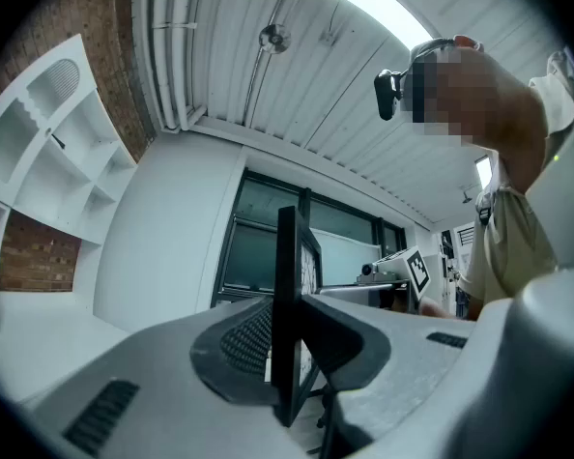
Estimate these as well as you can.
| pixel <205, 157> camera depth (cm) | 136.0 |
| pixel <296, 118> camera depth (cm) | 137.5 |
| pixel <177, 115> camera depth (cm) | 105.2 |
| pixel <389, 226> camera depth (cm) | 275.8 |
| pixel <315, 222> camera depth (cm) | 210.9 |
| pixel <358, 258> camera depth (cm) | 220.9 |
